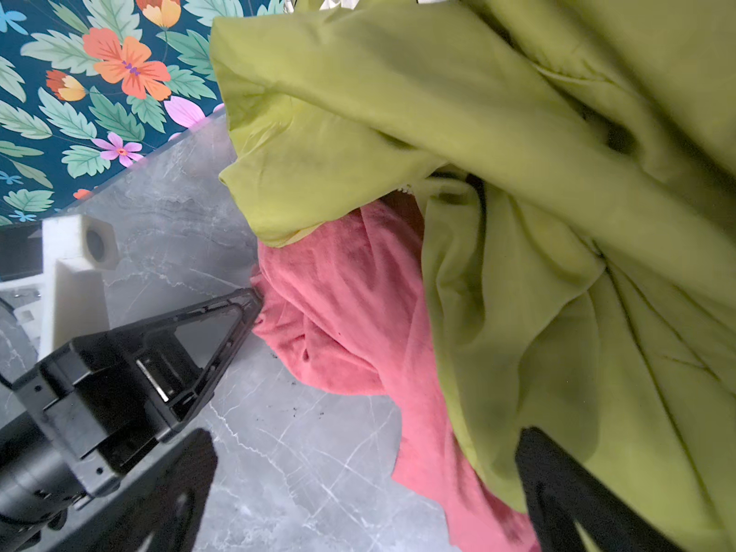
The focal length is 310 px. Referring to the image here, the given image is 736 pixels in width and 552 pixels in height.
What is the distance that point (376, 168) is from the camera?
0.130 metres

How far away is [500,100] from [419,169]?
0.124ft

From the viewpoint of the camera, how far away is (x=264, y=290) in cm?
20.8

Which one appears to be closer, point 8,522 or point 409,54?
point 409,54

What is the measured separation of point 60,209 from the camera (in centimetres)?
51.3

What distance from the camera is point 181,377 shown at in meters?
0.183

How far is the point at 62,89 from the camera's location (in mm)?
347

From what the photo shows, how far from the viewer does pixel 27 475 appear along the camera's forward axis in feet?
0.491

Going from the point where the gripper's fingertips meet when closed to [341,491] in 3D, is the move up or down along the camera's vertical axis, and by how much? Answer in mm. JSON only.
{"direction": "down", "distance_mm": 94}

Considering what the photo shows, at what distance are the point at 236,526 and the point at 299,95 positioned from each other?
292 mm

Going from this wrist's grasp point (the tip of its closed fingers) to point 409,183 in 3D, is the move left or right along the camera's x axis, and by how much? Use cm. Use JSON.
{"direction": "right", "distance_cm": 2.1}

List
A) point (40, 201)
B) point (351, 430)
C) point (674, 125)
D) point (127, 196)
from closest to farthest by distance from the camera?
point (674, 125)
point (351, 430)
point (127, 196)
point (40, 201)

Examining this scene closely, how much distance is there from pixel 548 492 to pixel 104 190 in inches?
23.26

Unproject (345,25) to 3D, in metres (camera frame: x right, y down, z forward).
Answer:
(-0.010, -0.104, 0.134)

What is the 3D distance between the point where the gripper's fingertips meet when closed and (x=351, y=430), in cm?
14.4

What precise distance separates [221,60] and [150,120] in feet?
1.160

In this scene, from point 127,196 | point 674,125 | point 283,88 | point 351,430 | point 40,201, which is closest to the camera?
point 674,125

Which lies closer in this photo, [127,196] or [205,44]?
[205,44]

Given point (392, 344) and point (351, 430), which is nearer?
point (392, 344)

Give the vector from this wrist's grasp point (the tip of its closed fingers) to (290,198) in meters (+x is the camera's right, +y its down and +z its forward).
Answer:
(-0.033, -0.082, 0.046)

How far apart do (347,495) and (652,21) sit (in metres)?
0.271

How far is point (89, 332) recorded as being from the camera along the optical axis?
0.185 metres

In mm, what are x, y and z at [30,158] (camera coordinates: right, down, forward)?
(-470, -152, 419)

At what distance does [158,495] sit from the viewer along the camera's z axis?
0.074 m

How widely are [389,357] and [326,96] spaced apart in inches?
4.65

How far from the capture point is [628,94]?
11.1 centimetres

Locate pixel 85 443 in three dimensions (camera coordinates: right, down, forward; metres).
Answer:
(-0.127, 0.070, 0.138)
